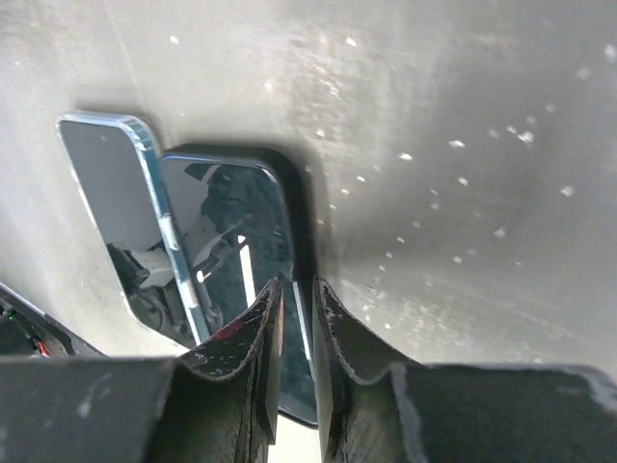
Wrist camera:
Query: how much further back is pixel 159,295 compared to pixel 478,209
Result: The gap is 120 millimetres.
Query: please estimate depth for pixel 302,182
Result: 144 millimetres or so.
Query: depth of pixel 480,186
Result: Its depth is about 109 millimetres.
Query: Between pixel 506,303 and pixel 519,159, which is at greater depth?
Result: My answer is pixel 506,303.
Query: I'd like the distance from the camera to pixel 531,102.
Result: Pixel 531,102 sits about 93 millimetres away.
Query: How far is pixel 159,295 away from pixel 478,209?
Result: That's roughly 192 millimetres.
Query: What is the direct line distance between pixel 531,102 and pixel 480,186?
Result: Straight line: 25 millimetres.
